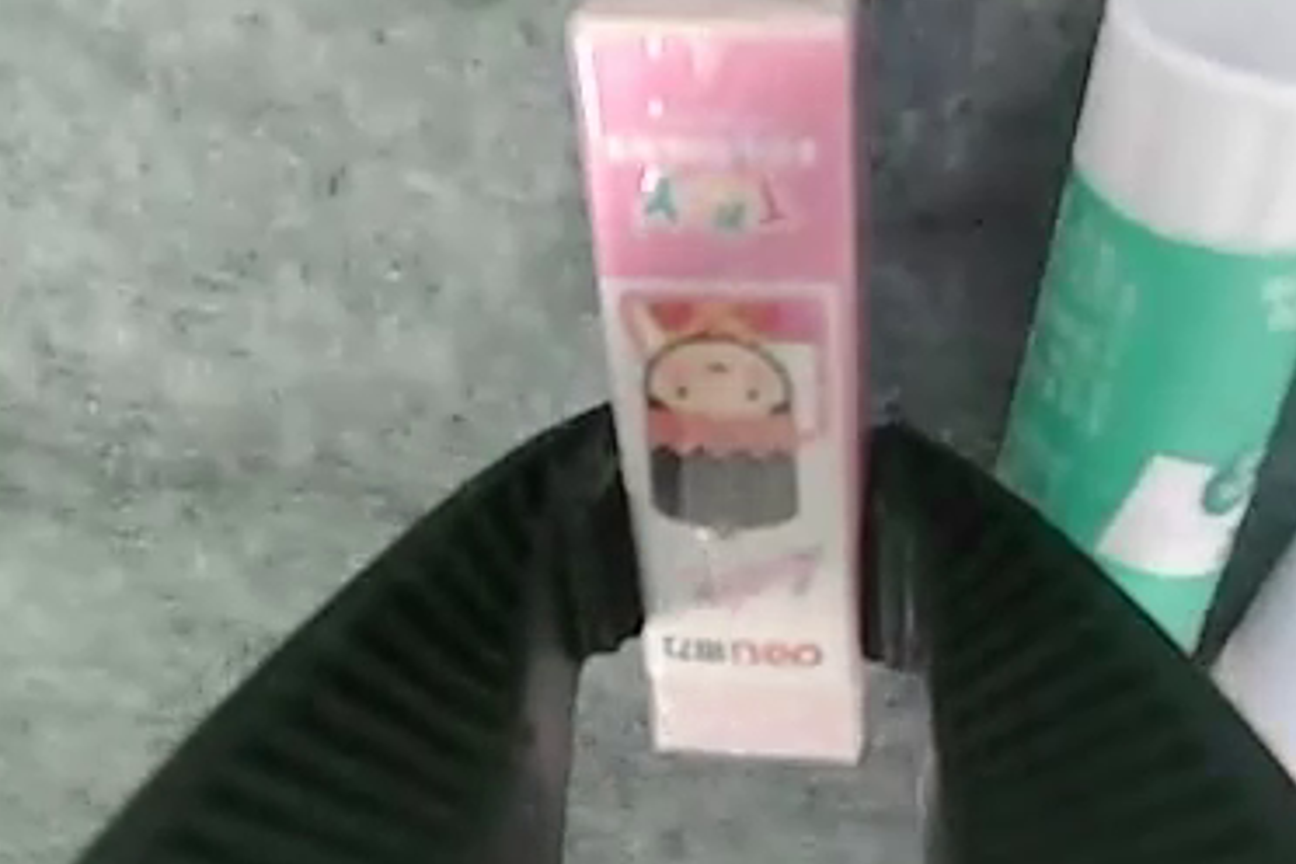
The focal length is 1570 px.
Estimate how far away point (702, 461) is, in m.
0.114
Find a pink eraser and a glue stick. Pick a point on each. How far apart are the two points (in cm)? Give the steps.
Pink eraser: at (719, 203), depth ≈ 10.2 cm
Glue stick: at (1200, 256), depth ≈ 10.8 cm
Offset across the image ≈ 3.3 cm
Depth offset = 10.8 - 10.2 = 0.6 cm
Straight-line distance = √(offset across the image² + depth offset²) = √(3.3² + 0.6²) = 3.4 cm
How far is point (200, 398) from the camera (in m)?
0.147
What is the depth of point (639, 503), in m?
0.117
